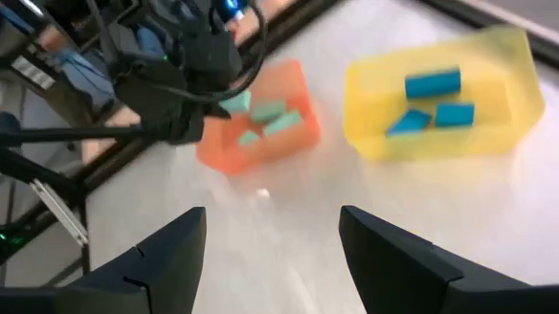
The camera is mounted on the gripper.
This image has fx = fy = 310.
Question: If a robot correctly reported which side of the dark blue block near (436, 84) the light teal block near (292, 119) is on, what did it report, left or right?
Answer: left

Question: If someone blew on the dark blue block near (436, 84) from the side facing the middle of the photo, which way would it drift in the image, left or right?
Answer: right

Question: Hooking the yellow bin near (489, 54) and towing it rightward across the picture would take it which way, away from the centre or toward the centre?
Answer: away from the centre

